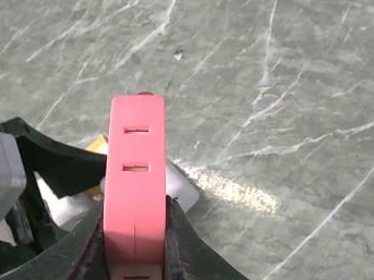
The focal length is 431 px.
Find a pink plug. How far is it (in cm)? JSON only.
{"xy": [135, 147], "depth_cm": 12.2}
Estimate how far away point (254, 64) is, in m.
0.404
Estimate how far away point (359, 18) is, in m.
0.376
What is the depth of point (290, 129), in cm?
37.4
